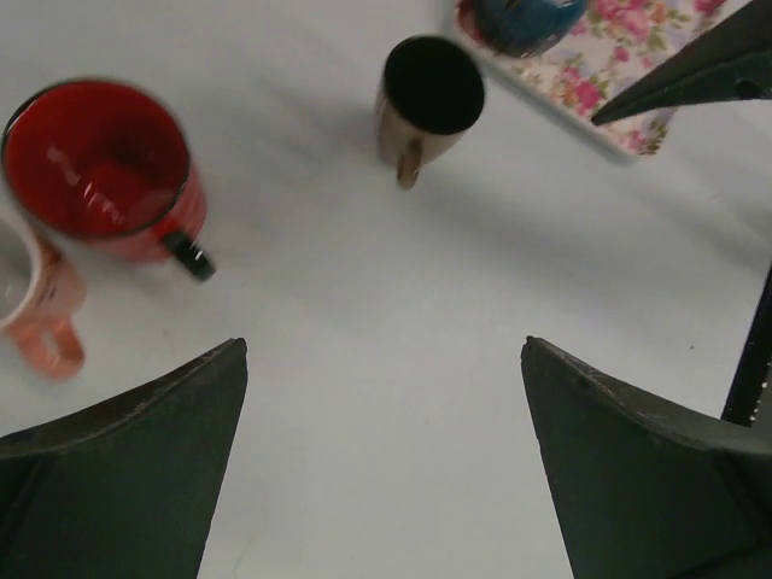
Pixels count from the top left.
**If the gripper must move away from the bright red mug at (98, 163), should it shift left or right in this view?**
right

**From the camera's view, the bright red mug at (98, 163) is not on which side of the blue mug at (519, 29): left or right?**
right

**Measuring distance in pixels from the image's bottom edge, which of the bright red mug at (98, 163) or the blue mug at (519, 29) is closer?**
the bright red mug

**Treated as a south-up map, would the bright red mug at (98, 163) lie to the north of the blue mug at (519, 29)?**
yes

**After exchanging the two side halves of this picture, would the left half contain the part of the floral tray at (623, 36)?**
yes

**If someone accidentally deleted half the image and the blue mug at (519, 29) survived, which half went, right or left?**
left

